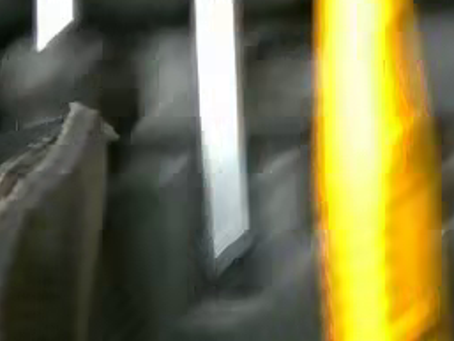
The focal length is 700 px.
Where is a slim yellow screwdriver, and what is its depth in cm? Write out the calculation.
Pixel: (377, 197)
Edge pixels: (313, 164), (439, 158)
Apparent size = sqrt((439 - 313)^2 + (164 - 158)^2) = 126 px
Actual size: about 2.0 cm
Distance from the camera = focal length * actual size / apparent size = 700 * 2.0 / 126 = 11.1 cm
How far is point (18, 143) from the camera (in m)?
0.080
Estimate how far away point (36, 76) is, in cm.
11.9
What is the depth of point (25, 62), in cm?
12.0
